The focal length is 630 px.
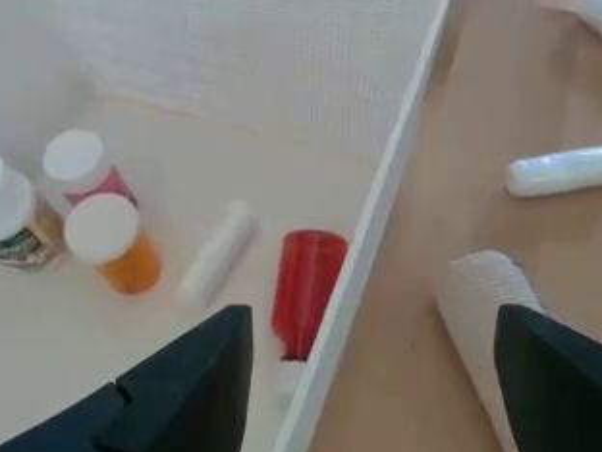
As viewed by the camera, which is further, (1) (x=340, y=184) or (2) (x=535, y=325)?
(1) (x=340, y=184)

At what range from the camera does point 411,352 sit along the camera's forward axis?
15.81 inches

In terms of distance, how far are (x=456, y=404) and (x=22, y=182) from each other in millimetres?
305

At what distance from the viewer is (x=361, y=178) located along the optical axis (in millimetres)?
465

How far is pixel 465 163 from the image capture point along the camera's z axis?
46.8cm

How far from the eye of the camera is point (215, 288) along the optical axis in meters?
0.427

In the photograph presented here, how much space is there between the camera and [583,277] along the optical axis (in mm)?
419

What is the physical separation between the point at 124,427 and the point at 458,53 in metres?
0.507

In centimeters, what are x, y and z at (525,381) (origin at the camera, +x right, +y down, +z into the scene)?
(3.3, 2.3, 9.2)

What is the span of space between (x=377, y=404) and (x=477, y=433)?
6.2cm

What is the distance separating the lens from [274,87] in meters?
0.446

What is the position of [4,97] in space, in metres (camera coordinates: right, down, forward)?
(-0.200, -0.087, 0.420)

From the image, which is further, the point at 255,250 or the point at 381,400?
the point at 255,250

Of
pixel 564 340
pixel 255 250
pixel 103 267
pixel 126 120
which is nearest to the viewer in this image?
pixel 564 340

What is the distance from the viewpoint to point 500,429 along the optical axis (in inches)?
13.86

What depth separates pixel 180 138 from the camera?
49.2cm

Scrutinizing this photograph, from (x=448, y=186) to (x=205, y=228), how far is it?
0.180 m
